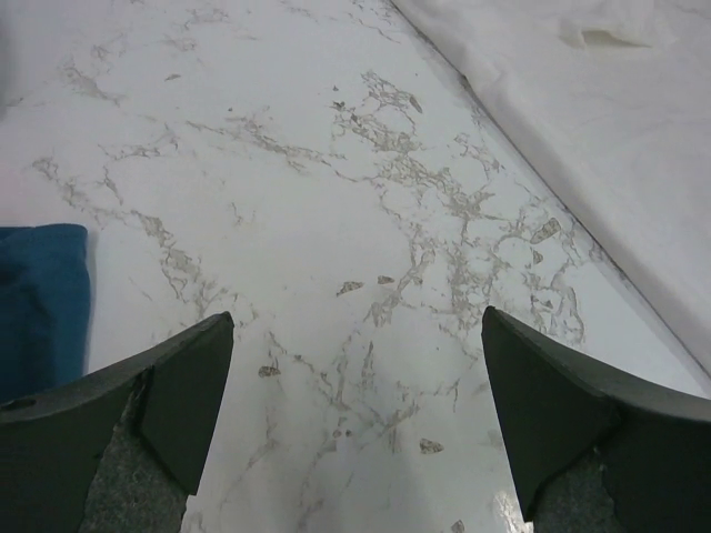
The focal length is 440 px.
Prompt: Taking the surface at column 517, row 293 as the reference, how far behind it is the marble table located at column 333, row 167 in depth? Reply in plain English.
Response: The depth of the marble table located at column 333, row 167 minus the depth of the surface at column 517, row 293 comes out to 0.05 m.

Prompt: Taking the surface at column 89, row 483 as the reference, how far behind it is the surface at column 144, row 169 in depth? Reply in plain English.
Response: The depth of the surface at column 144, row 169 minus the depth of the surface at column 89, row 483 comes out to 0.21 m.

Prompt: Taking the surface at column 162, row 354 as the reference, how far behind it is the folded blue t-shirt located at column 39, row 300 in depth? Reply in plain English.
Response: The depth of the folded blue t-shirt located at column 39, row 300 minus the depth of the surface at column 162, row 354 comes out to 0.11 m.

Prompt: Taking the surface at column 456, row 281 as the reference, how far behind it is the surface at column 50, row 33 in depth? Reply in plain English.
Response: The depth of the surface at column 50, row 33 minus the depth of the surface at column 456, row 281 comes out to 0.11 m.

